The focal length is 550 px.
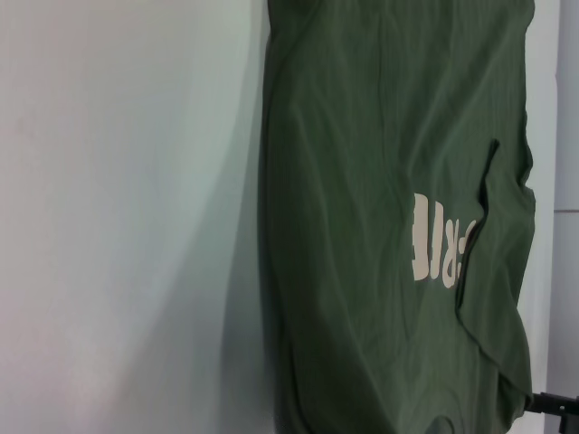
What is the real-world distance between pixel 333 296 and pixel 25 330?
0.12 m

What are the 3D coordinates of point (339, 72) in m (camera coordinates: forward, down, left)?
(0.223, -0.060, -0.023)

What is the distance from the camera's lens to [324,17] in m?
0.21

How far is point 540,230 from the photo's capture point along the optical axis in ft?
2.38

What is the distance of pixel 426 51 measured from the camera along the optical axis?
1.132ft

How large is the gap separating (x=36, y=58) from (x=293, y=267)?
11.1cm

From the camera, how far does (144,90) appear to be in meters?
0.16

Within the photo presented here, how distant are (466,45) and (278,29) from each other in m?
0.25

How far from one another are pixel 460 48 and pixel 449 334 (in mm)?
205

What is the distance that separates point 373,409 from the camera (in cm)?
21.9

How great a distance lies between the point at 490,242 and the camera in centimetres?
45.7

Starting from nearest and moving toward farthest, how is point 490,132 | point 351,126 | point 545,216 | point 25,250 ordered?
point 25,250, point 351,126, point 490,132, point 545,216

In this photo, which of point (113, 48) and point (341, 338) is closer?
point (113, 48)

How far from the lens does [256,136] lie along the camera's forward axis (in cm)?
20.4

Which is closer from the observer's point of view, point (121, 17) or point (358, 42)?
point (121, 17)

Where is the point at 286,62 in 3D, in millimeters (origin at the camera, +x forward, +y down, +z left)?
(207, -59, -1)

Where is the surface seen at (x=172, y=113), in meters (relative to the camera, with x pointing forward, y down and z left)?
(0.167, -0.033, 0.034)

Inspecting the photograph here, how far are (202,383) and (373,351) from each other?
0.11 meters

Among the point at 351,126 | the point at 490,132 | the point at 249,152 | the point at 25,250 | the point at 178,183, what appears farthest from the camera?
the point at 490,132

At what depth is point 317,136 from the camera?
0.687 feet

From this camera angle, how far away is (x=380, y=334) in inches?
10.61

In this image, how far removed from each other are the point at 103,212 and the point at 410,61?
23.1 centimetres

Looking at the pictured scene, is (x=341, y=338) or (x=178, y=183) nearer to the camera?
(x=178, y=183)
